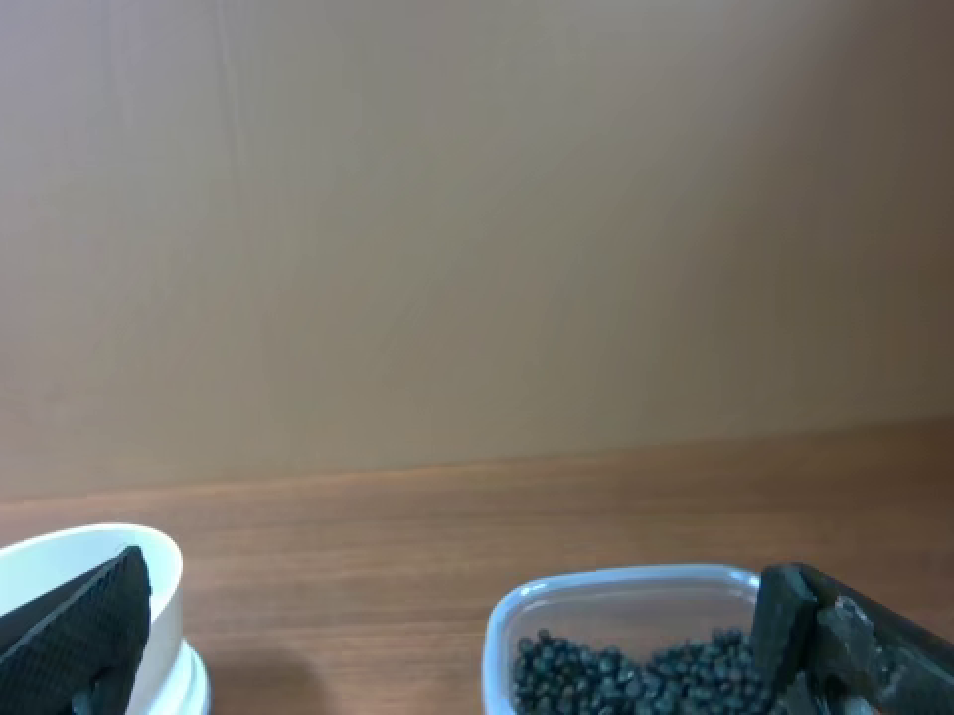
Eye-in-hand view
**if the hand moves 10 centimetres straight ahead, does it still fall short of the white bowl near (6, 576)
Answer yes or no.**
yes

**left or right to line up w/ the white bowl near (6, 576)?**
left

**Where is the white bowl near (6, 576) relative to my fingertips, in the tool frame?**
left by 28.9 centimetres, down by 22.2 centimetres and forward by 23.4 centimetres

